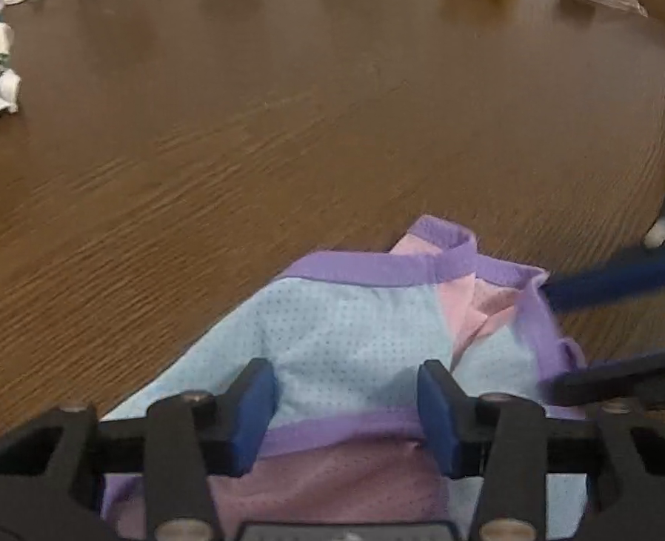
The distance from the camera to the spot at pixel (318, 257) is 0.19 m.
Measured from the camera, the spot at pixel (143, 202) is 0.23 m away.
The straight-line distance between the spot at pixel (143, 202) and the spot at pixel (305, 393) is 0.12 m.
